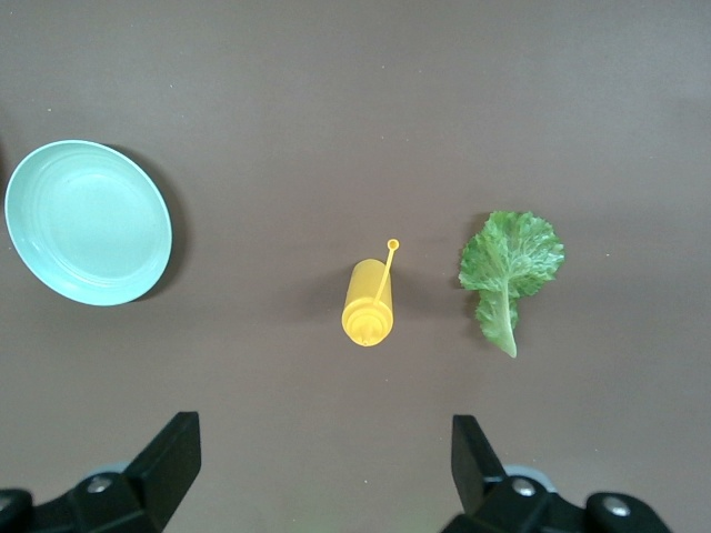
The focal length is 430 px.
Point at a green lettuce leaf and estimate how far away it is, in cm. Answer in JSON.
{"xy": [517, 254], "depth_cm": 50.2}
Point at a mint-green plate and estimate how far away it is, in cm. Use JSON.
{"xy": [87, 217], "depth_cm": 52.3}
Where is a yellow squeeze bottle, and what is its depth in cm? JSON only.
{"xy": [367, 319], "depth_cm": 38.8}
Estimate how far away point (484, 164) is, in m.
0.492
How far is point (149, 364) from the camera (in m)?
0.585
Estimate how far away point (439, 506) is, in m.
0.635
